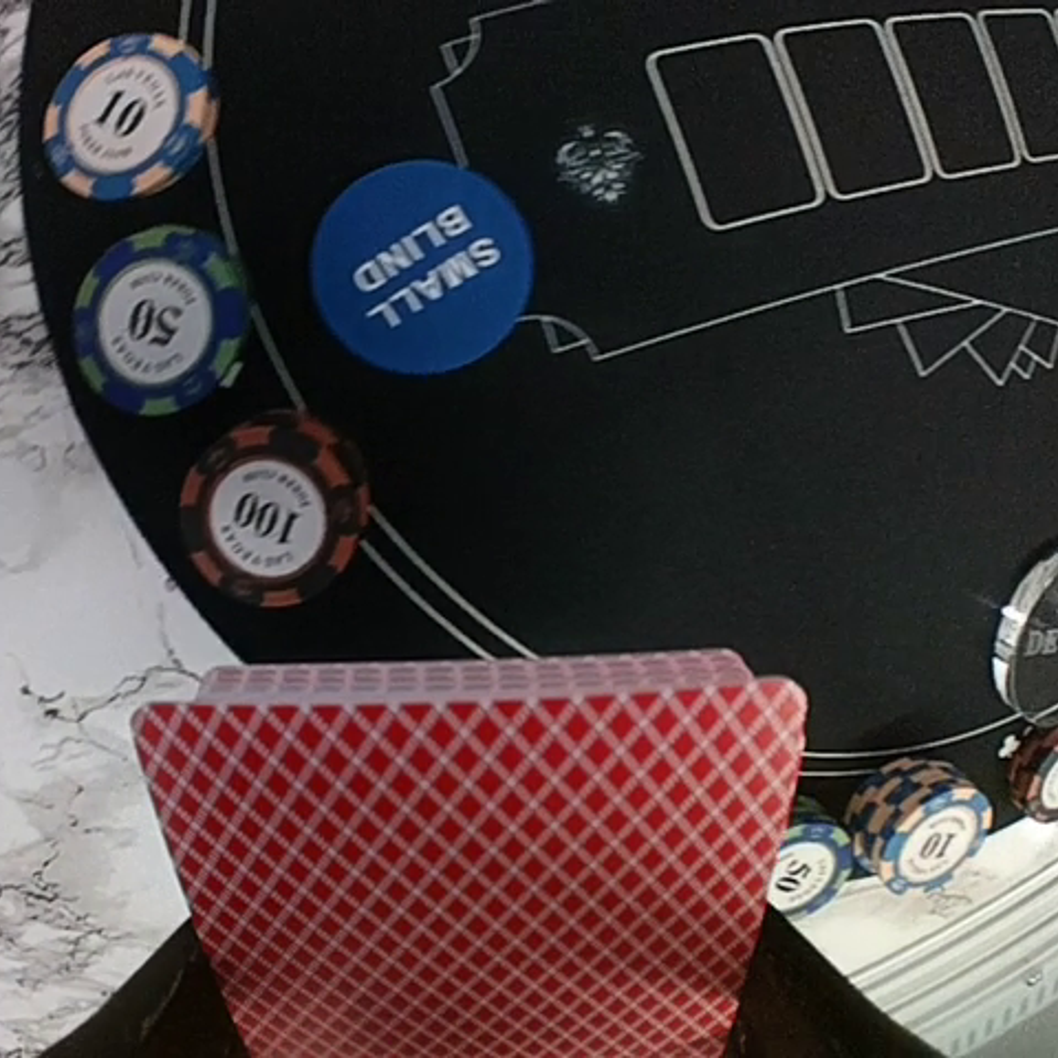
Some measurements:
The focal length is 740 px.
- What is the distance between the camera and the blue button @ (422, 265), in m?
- 0.15m
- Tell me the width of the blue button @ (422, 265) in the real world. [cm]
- 5cm
